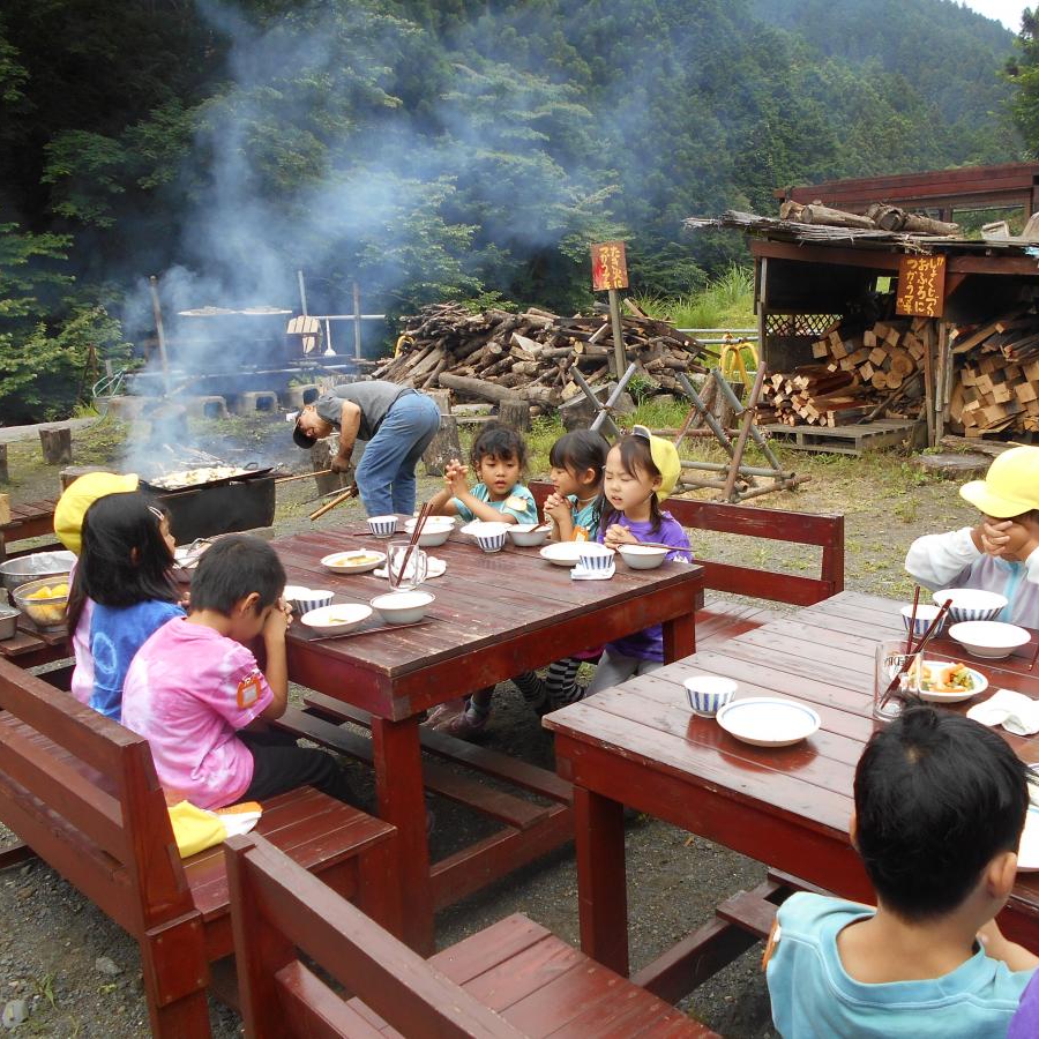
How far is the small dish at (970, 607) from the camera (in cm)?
283.4
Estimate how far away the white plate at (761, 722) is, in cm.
224.2
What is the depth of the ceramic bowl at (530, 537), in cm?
412.9
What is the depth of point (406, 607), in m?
3.11
